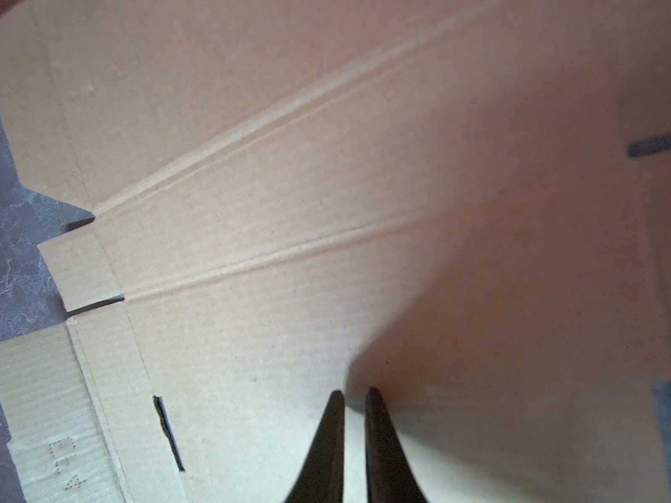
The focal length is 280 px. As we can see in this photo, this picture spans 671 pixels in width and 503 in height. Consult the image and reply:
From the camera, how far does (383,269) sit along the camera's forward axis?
0.086 metres

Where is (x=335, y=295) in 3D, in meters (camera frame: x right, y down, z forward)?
(0.000, 0.014, 0.095)

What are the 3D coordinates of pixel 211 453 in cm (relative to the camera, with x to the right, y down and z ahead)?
(-5.8, 8.9, 14.0)

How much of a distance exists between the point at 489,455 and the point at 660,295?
0.059m

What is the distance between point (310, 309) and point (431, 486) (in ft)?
0.218

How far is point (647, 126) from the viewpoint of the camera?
0.055 m

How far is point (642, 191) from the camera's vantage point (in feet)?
0.188

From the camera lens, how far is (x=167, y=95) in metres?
0.111

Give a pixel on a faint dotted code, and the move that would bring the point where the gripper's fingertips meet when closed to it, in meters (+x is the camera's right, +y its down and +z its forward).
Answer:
(66, 465), offset (-0.154, 0.064, 0.074)

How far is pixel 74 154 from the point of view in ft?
0.468

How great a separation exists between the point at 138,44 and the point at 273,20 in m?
0.064

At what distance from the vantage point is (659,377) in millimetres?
62

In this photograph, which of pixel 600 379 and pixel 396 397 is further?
pixel 396 397

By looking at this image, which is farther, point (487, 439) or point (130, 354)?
point (130, 354)

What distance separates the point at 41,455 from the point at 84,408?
24 millimetres

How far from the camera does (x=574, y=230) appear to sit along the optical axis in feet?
0.209

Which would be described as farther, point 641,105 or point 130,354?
point 130,354

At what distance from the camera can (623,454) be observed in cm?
6.8
